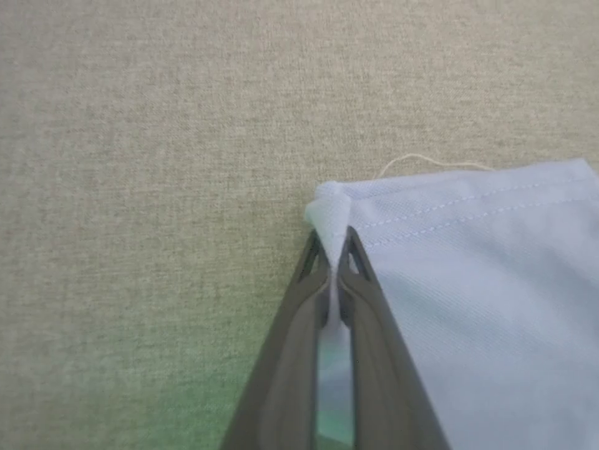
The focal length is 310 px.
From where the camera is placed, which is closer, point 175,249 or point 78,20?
point 175,249

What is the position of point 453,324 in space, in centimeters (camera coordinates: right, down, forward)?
(5.5, 3.5, 10.5)

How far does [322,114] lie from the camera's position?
12.6 cm

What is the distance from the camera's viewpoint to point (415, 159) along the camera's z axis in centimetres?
12.1

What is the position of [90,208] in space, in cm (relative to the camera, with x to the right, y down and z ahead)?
(-7.7, -0.6, 11.7)

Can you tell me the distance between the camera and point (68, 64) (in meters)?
0.135

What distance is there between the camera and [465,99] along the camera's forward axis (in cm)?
12.9

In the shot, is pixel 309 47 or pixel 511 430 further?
pixel 309 47

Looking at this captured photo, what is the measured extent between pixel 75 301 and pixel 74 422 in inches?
1.52

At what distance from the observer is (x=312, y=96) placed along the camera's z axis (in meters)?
0.128

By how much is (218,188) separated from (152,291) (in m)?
0.043

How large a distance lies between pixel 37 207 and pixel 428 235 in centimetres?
14.7

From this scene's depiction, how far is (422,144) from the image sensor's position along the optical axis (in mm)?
122

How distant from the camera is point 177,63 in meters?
0.133

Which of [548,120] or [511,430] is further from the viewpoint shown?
[548,120]

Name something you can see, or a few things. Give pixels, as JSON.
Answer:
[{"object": "pale loose thread", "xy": [460, 164]}]

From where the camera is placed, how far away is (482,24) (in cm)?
14.3

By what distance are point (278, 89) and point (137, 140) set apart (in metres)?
0.061
